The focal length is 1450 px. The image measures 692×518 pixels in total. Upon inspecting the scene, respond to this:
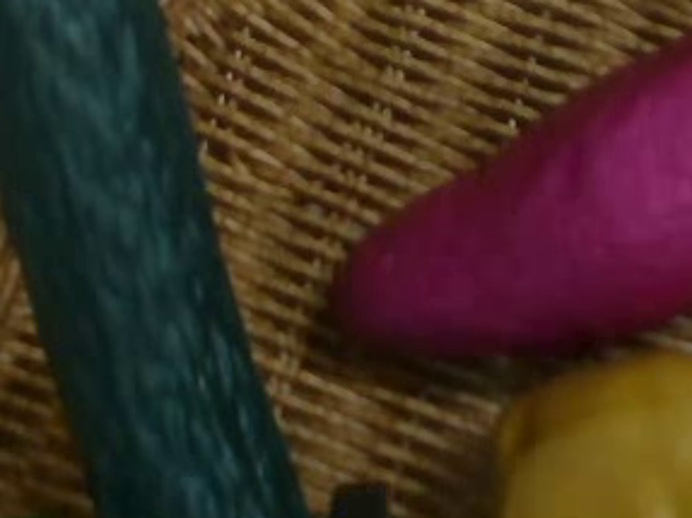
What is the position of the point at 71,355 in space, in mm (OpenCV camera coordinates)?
(-45, 16, 245)

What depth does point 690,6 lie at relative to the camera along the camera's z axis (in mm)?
309

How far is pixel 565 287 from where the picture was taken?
0.266 m

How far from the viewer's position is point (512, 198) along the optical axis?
0.270 metres

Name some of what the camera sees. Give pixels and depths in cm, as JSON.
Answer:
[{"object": "cucumber", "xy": [78, 172], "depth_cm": 23.7}, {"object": "magenta sweet potato", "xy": [630, 196], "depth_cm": 25.8}]

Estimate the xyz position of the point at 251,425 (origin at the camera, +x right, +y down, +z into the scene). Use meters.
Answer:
(-0.016, 0.028, 0.250)

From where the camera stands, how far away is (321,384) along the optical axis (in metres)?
0.309

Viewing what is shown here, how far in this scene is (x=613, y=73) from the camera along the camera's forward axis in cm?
27.8

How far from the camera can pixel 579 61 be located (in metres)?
0.312

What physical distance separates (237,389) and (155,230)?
0.031 metres

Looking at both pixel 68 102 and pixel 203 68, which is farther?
pixel 203 68

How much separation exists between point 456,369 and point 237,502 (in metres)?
0.075

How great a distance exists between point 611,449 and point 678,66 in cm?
7.3

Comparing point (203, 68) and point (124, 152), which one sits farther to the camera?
point (203, 68)

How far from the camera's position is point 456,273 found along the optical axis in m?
0.275

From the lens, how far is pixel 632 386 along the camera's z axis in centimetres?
24.9

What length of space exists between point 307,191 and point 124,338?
88mm
